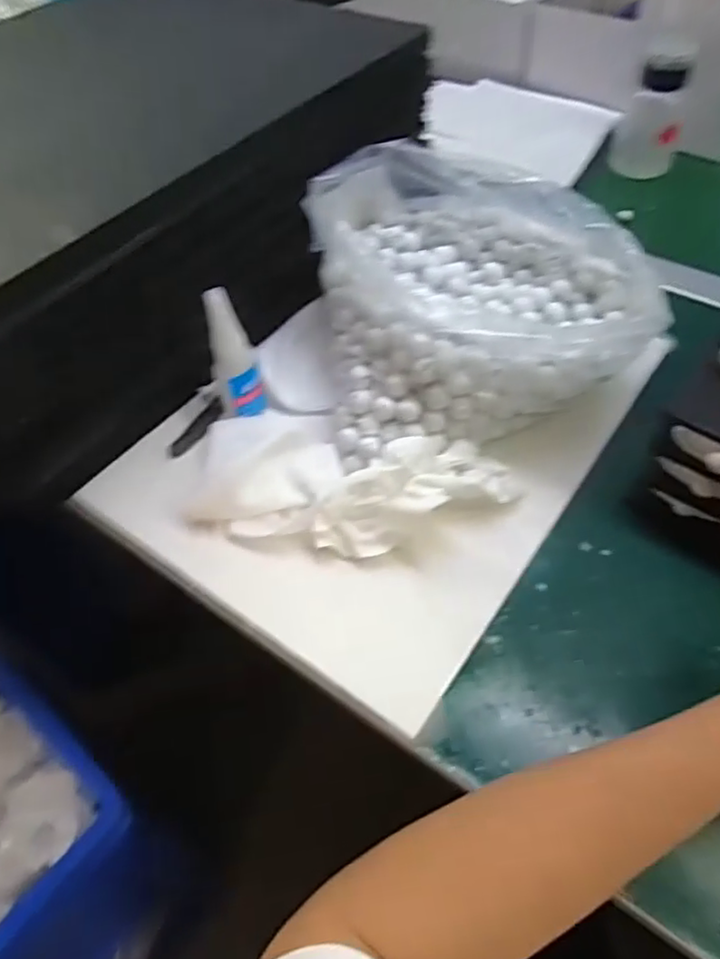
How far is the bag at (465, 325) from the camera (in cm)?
46.9
